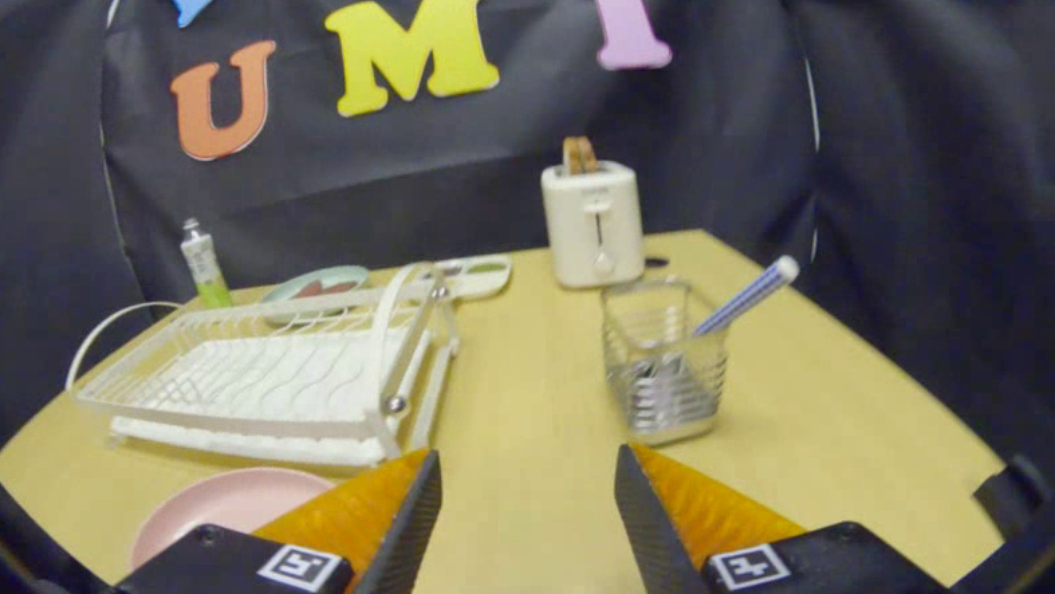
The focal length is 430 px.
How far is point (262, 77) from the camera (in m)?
0.690
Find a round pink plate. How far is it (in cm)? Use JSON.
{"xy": [232, 503], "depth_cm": 21.3}
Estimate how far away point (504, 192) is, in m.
0.825
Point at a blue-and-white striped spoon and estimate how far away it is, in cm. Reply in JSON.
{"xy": [750, 295], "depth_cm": 21.7}
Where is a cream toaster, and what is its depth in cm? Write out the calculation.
Pixel: (591, 223)
Opposite edges: (548, 229), (640, 218)
Size in pixels = sqrt((640 - 548)**2 + (229 - 218)**2) = 93 px
Actual size ~ 12.1 cm
Depth = focal length * actual size / size in pixels = 430 * 12.1 / 93 = 55.9 cm
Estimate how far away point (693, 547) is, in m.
0.077
